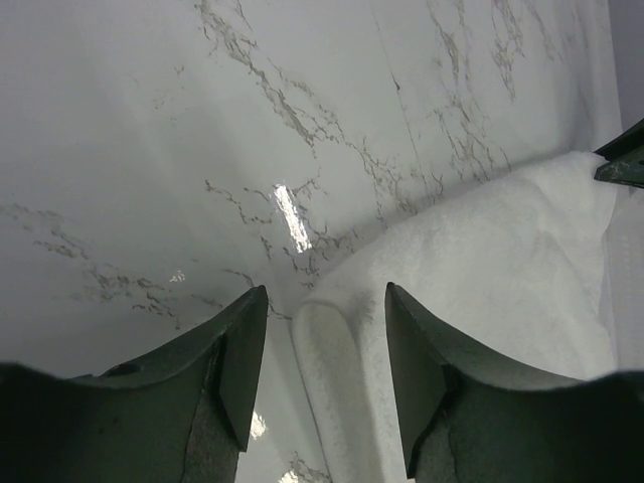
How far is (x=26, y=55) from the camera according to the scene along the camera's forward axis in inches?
4.30

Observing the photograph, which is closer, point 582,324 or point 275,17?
point 275,17

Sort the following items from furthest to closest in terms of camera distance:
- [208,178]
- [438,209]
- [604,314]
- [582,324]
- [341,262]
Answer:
[604,314] > [582,324] > [438,209] > [341,262] > [208,178]

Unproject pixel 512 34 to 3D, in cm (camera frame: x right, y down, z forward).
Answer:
(15.4, -17.4, 32.5)

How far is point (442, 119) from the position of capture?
0.252 m

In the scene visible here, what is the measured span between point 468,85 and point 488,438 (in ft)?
0.884

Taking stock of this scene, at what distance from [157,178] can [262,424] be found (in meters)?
0.105

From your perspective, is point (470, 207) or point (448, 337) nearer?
point (448, 337)

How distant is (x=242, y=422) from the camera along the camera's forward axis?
104mm

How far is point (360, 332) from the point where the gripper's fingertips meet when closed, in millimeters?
23

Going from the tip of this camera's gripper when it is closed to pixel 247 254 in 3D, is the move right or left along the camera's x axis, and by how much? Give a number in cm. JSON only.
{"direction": "left", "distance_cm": 3.0}

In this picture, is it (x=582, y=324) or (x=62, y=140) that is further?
(x=582, y=324)

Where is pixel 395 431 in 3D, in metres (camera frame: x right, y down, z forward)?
(0.029, 0.080, 0.167)

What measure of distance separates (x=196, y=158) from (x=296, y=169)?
0.046 m

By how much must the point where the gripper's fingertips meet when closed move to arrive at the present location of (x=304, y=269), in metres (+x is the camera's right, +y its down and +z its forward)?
(-0.009, -0.007, 0.027)

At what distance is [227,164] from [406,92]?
126 millimetres

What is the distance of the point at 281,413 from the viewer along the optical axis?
0.168 metres

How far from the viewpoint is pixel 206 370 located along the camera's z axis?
0.078 metres

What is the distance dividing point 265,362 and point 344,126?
116 mm

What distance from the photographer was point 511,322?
0.293 metres

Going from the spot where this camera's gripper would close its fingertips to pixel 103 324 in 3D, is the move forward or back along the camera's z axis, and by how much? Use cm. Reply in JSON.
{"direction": "back", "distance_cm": 2.7}

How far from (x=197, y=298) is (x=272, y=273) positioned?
3.3cm

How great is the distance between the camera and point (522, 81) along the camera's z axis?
1.108 ft

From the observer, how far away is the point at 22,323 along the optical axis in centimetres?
10.9

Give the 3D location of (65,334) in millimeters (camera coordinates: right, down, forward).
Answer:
(-77, 27, 115)

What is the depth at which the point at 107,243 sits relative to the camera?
0.123 metres

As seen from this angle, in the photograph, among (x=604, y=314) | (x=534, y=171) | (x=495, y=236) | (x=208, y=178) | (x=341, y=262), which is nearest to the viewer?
(x=208, y=178)
